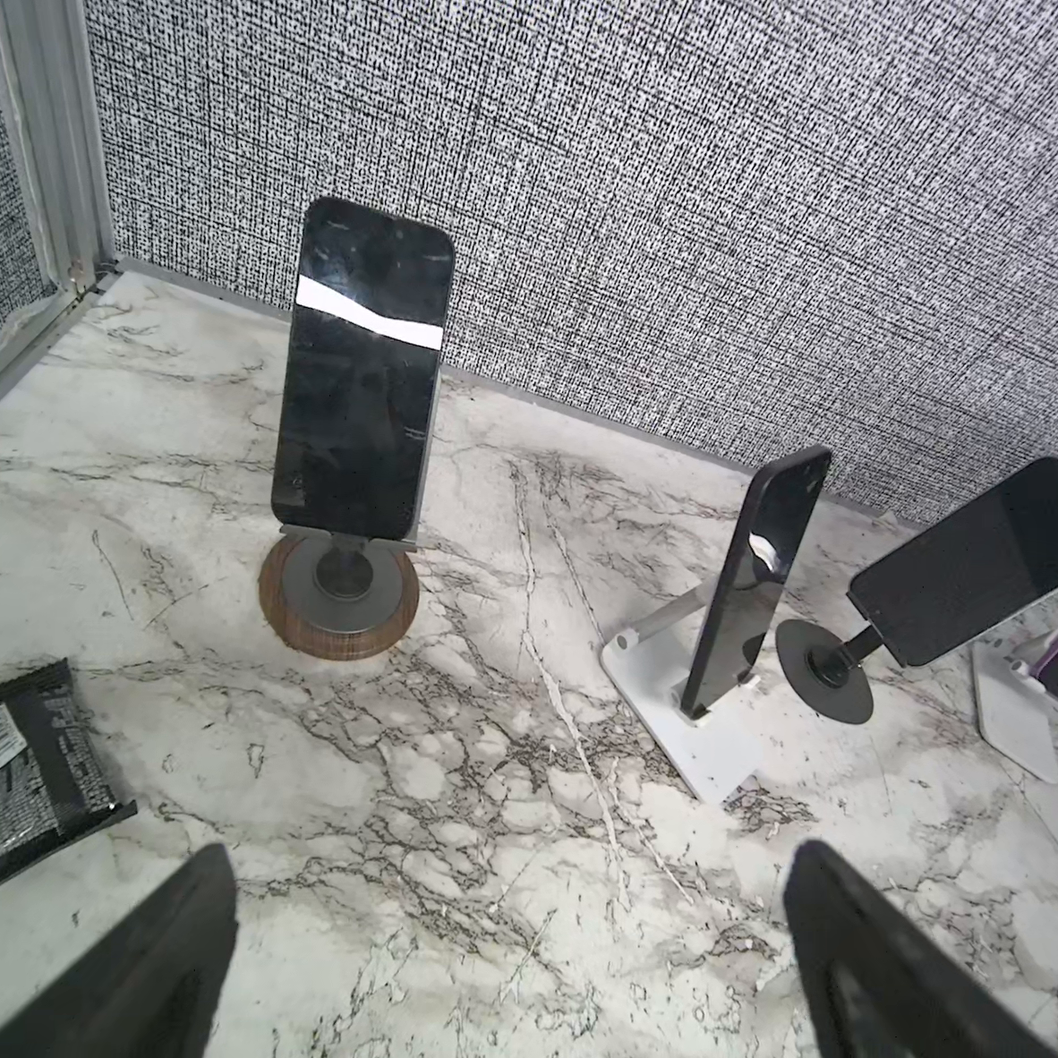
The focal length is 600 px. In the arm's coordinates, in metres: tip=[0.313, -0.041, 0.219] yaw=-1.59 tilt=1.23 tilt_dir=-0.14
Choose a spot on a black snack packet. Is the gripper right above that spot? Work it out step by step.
Black snack packet: at (23, 774)
Going straight down, the gripper lands at: (332, 1037)
Gap right in the picture ≈ -0.138 m
Gap up in the picture ≈ 0.072 m
Picture right, in the arm's axes = (cos(yaw), sin(yaw)) = (cos(-1.59), sin(-1.59)) = (-0.019, -1.000)
Picture up, in the arm's axes = (-sin(yaw), cos(yaw)) = (1.000, -0.019)
Move = gap right · picture right + gap up · picture up = -0.138 · (-0.019, -1.000) + 0.072 · (1.000, -0.019) = (0.075, 0.137) m
Target = tip + move = (0.313, -0.041) + (0.075, 0.137) = (0.388, 0.096) m
Distance to move = √(0.075² + 0.137²) = 0.156 m
Lined up (within 0.02 m)? 0.156 ≥ 0.02, so no
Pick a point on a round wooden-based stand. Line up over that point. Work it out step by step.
Round wooden-based stand: at (340, 598)
Going straight down, the gripper lands at: (332, 1037)
Gap right in the picture ≈ -0.032 m
Gap up in the picture ≈ 0.188 m
Picture right, in the arm's axes = (cos(yaw), sin(yaw)) = (cos(-1.59), sin(-1.59)) = (-0.019, -1.000)
Picture up, in the arm's axes = (-sin(yaw), cos(yaw)) = (1.000, -0.019)
Move = gap right · picture right + gap up · picture up = -0.032 · (-0.019, -1.000) + 0.188 · (1.000, -0.019) = (0.189, 0.028) m
Target = tip + move = (0.313, -0.041) + (0.189, 0.028) = (0.502, -0.013) m
Distance to move = √(0.189² + 0.028²) = 0.191 m
Lined up to begin with (within 0.02 m)? 0.191 ≥ 0.02, so no
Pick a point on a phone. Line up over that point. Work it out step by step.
Phone: at (359, 373)
Going straight down, the gripper lands at: (332, 1037)
Gap right in the picture ≈ -0.045 m (measured in the arm's xy plane; from this camera angle, the point appears right of the landing spot)
Gap up in the picture ≈ 0.228 m
Picture right, in the arm's axes = (cos(yaw), sin(yaw)) = (cos(-1.59), sin(-1.59)) = (-0.019, -1.000)
Picture up, in the arm's axes = (-sin(yaw), cos(yaw)) = (1.000, -0.019)
Move = gap right · picture right + gap up · picture up = -0.045 · (-0.019, -1.000) + 0.228 · (1.000, -0.019) = (0.229, 0.041) m
Target = tip + move = (0.313, -0.041) + (0.229, 0.041) = (0.542, 0.000) m
Distance to move = √(0.229² + 0.041²) = 0.233 m
Lined up to begin with (within 0.02 m)? 0.233 ≥ 0.02, so no
